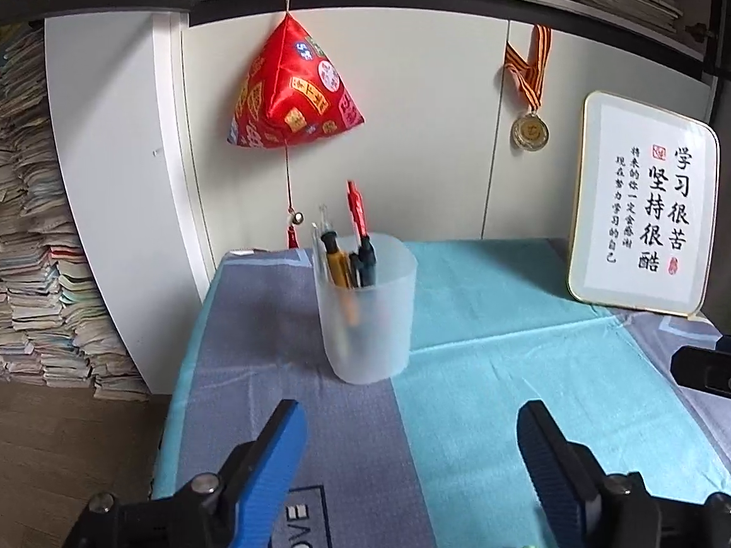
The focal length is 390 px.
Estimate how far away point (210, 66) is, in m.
0.45
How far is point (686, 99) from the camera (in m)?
0.59
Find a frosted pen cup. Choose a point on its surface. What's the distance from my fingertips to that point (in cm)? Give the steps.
Where the fingertips would meet: pixel (416, 408), depth ≈ 13.1 cm
Frosted pen cup: pixel (364, 324), depth ≈ 26.4 cm
Ahead = object depth - fingertip depth = 26.4 - 13.1 = 13.3 cm
Right of the fingertips ≈ -3.6 cm
Down from the fingertips ≈ -2.3 cm
Total distance = sqrt(ahead^2 + right^2 + down^2) = sqrt(13.3^2 + (-3.6)^2 + (-2.3)^2) = 14.0 cm
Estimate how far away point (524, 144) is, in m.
0.61
